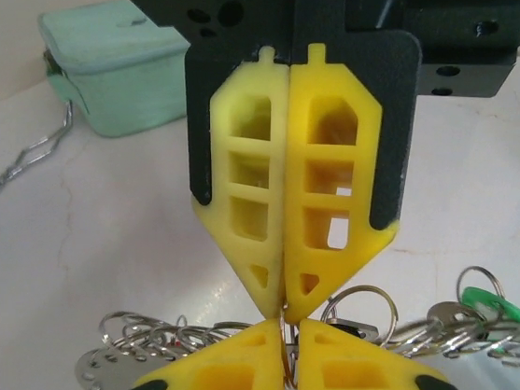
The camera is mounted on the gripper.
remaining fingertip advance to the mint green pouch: 0.329m
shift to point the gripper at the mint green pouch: 0.180m to the left; 0.040m up
